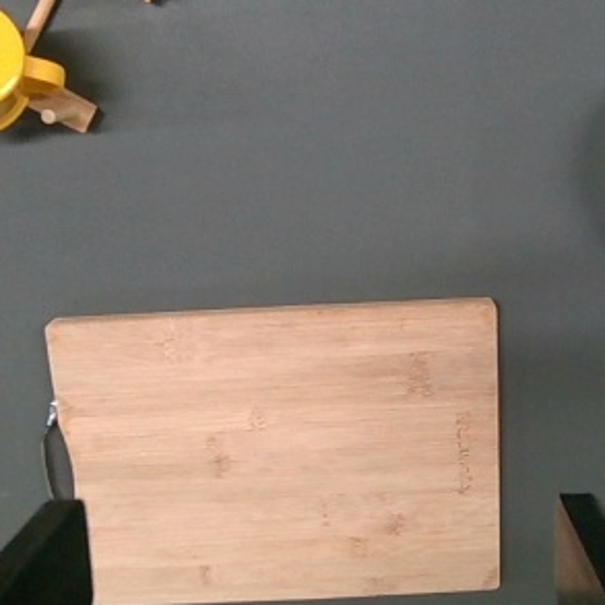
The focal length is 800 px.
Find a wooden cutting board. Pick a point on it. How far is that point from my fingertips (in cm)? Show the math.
Where the fingertips would meet: at (325, 548), depth ≈ 16.4 cm
Wooden cutting board: at (290, 453), depth ≈ 60.7 cm
Ahead = object depth − fingertip depth = 60.7 − 16.4 = 44.3 cm
Right of the fingertips ≈ -5.5 cm
Down from the fingertips ≈ 9.5 cm
Straight-line distance = √(ahead² + right² + down²) = √(44.3² + (-5.5)² + 9.5²) = 45.6 cm
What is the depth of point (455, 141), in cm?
57.1
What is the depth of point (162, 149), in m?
0.57
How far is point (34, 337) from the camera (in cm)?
60.0
